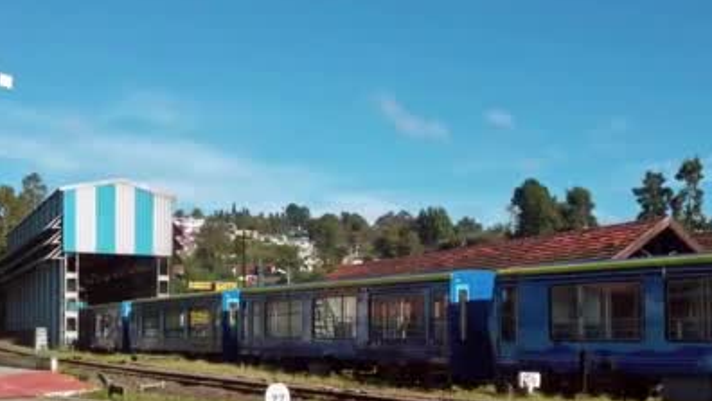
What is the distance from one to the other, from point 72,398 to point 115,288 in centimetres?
4918

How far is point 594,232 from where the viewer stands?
3406 centimetres

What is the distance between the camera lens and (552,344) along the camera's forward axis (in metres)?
21.1

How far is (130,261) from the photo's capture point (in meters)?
63.5

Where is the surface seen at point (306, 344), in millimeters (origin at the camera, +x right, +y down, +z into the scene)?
(-1421, 4134, 29559)

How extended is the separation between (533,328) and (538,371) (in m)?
0.91

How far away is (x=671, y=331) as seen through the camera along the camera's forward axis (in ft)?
62.0

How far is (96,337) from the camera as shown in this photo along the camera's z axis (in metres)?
54.1

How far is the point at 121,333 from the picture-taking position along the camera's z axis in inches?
1917

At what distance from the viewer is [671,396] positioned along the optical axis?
19.2m

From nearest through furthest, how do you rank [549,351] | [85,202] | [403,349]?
[549,351] → [403,349] → [85,202]

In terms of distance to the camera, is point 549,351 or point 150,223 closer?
point 549,351

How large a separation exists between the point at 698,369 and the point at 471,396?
4.81m

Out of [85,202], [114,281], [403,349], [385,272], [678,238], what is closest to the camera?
[403,349]

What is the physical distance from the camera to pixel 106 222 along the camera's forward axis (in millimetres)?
57104

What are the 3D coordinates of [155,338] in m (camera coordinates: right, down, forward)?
(-8.50, 5.87, 43.53)

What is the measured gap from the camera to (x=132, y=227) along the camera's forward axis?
57959 millimetres

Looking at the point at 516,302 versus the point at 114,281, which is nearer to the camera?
the point at 516,302

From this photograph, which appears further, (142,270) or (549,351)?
(142,270)

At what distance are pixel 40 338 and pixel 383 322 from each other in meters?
32.9

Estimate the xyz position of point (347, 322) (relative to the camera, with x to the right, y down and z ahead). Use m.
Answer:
(-0.22, 3.26, 27.47)

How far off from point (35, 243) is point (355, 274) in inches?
965

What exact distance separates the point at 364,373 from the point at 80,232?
32.2m
